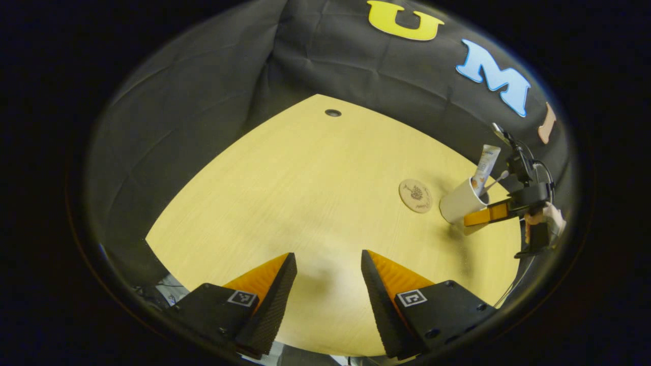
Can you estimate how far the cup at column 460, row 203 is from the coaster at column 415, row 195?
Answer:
12.0 centimeters.
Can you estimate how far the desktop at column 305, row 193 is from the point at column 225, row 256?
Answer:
20.9 centimeters.
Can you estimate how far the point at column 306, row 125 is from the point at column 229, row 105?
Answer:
47.1 centimeters.
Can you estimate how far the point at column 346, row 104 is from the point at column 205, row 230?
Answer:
68.1 centimeters.
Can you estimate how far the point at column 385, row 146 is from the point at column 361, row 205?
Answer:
25.7 centimeters.
